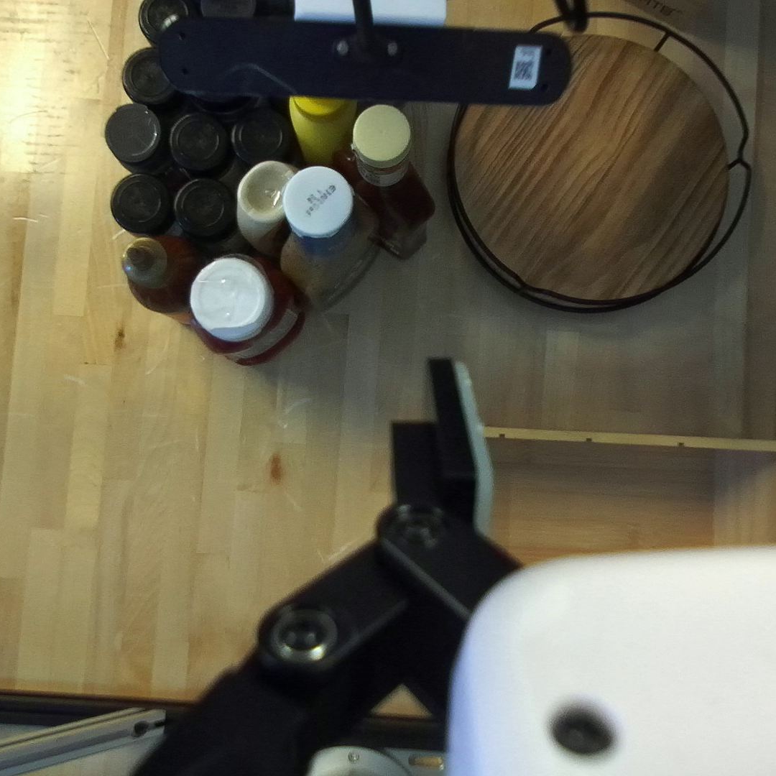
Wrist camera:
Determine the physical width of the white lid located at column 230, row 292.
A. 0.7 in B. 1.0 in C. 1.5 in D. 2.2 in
D
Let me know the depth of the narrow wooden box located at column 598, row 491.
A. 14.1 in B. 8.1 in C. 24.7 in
C
